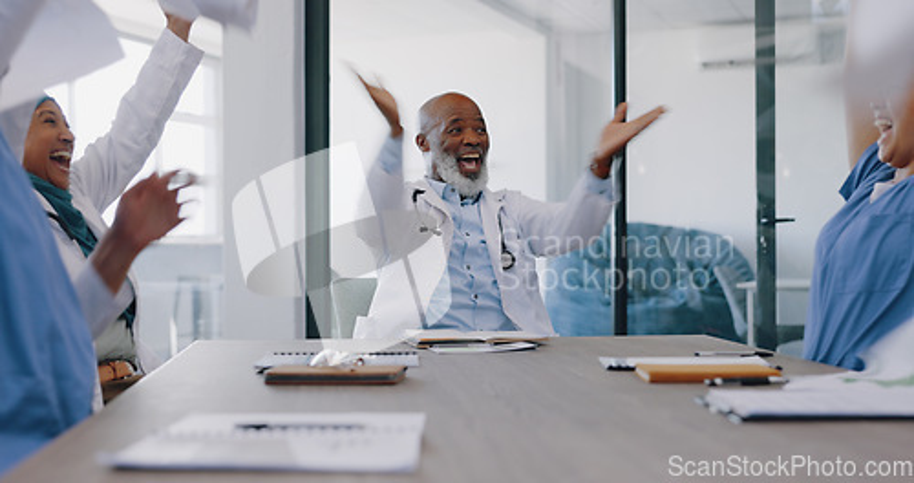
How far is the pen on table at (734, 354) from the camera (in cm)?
189.6
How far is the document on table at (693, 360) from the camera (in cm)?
171.5
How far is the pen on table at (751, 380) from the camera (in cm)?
144.8
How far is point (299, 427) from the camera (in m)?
1.040
